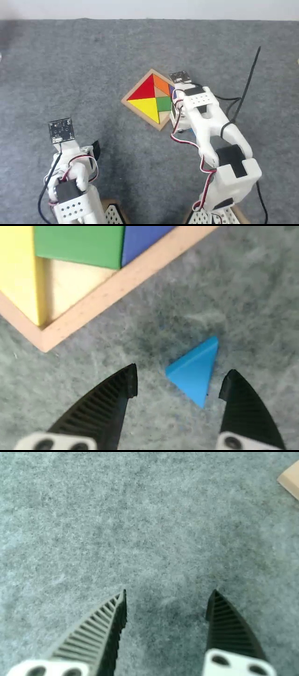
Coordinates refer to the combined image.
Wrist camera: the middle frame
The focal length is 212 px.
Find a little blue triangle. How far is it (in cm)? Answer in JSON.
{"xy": [194, 373], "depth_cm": 12.2}
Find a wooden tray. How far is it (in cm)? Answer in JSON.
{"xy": [117, 286], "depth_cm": 10.4}
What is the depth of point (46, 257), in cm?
9.7
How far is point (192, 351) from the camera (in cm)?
12.2
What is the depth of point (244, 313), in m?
0.115
